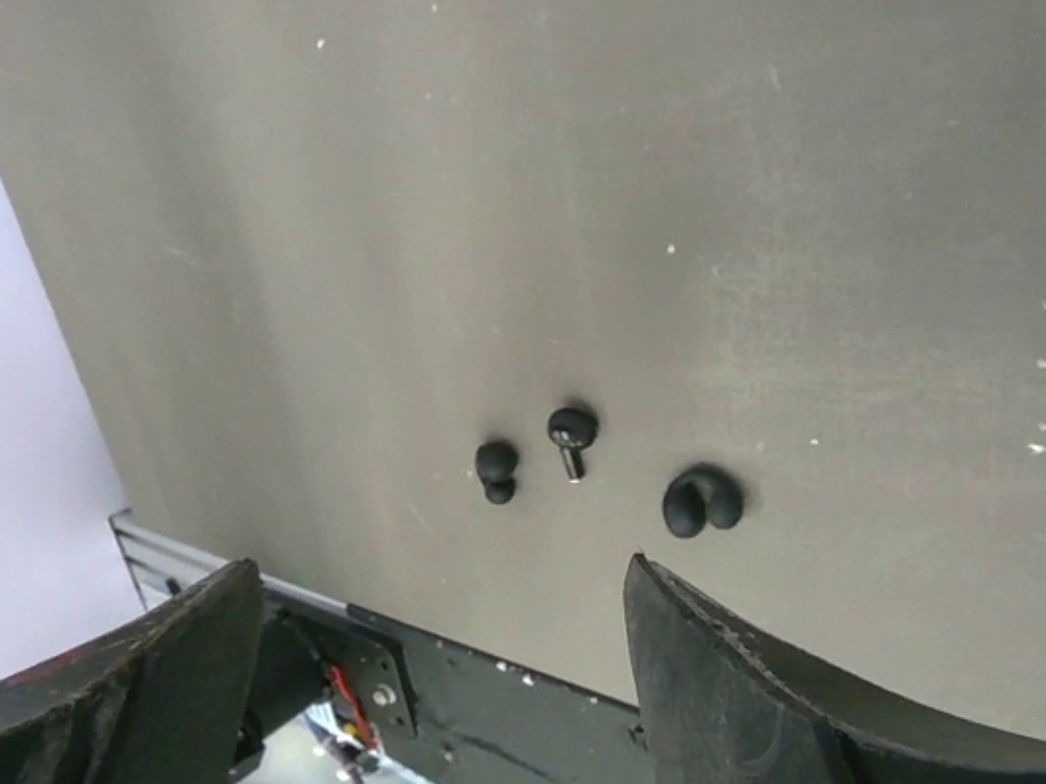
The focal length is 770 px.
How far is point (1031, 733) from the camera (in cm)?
22.2
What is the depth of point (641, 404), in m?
0.268
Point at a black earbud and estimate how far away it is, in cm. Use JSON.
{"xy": [706, 495], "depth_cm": 26.2}
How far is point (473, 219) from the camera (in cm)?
28.6
